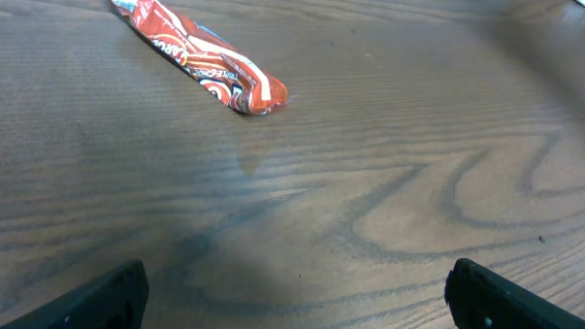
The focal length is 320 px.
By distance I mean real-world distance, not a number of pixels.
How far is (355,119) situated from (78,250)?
0.703 feet

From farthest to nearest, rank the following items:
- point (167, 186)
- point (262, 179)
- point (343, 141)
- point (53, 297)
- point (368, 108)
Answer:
point (368, 108) → point (343, 141) → point (262, 179) → point (167, 186) → point (53, 297)

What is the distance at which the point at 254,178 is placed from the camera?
0.216 metres

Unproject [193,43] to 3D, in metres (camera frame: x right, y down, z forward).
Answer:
(-0.071, -0.087, 0.225)

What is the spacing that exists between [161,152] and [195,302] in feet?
0.312

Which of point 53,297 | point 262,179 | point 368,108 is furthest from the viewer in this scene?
point 368,108

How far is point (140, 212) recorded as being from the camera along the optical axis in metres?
0.184

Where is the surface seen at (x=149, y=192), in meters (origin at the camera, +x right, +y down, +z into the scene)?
(-0.086, 0.017, 0.191)

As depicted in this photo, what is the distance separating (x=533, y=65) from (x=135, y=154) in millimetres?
483

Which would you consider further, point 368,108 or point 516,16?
point 516,16

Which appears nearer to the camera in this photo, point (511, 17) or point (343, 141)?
point (343, 141)

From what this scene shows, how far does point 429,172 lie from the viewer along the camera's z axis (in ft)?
0.875

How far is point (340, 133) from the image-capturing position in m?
0.258

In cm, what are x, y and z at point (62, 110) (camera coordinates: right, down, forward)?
(-14.7, -3.5, 20.0)

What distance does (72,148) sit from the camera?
190mm

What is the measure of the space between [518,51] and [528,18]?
0.111 metres

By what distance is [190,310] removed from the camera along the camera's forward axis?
168mm

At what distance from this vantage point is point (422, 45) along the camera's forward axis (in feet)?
1.166

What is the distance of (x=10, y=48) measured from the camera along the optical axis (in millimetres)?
211

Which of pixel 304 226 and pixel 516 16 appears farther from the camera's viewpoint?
pixel 516 16

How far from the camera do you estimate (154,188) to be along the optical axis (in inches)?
7.59

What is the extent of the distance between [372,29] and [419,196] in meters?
0.195

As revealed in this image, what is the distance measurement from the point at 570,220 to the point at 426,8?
0.951ft
